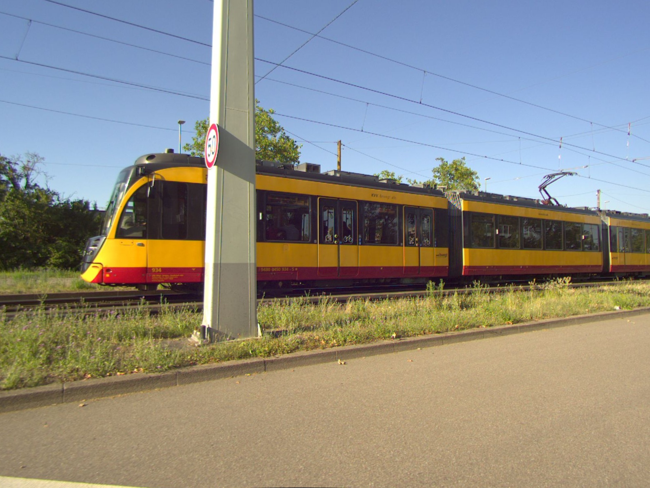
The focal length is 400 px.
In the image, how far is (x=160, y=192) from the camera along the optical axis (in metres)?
9.70

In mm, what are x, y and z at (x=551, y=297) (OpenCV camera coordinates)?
(5299, 1216, 9719)

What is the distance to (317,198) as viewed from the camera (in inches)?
507

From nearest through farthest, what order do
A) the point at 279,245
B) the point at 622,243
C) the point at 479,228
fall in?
the point at 279,245 → the point at 479,228 → the point at 622,243

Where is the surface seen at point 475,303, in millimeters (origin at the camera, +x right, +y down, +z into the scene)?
(3019, 1155, 8246)

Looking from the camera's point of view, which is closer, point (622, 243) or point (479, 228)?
point (479, 228)

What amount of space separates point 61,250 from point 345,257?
2707cm

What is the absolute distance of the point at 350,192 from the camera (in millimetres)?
12810

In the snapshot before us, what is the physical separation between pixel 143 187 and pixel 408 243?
28.8 ft

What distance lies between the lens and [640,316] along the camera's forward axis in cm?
913

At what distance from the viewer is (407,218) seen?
47.0ft

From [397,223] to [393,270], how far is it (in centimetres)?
381

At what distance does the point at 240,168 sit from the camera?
214 inches

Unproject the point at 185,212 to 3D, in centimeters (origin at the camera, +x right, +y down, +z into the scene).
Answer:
(-355, -77, 995)

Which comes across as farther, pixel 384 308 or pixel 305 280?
pixel 305 280

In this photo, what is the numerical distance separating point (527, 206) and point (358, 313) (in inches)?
583

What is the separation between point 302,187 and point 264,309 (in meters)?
5.66

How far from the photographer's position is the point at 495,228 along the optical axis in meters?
21.3

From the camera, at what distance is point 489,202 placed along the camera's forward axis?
16.9 m

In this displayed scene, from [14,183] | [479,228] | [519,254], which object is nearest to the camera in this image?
[479,228]

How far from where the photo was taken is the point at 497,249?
56.1 ft

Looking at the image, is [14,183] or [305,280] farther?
[14,183]

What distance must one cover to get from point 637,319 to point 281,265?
8287 millimetres
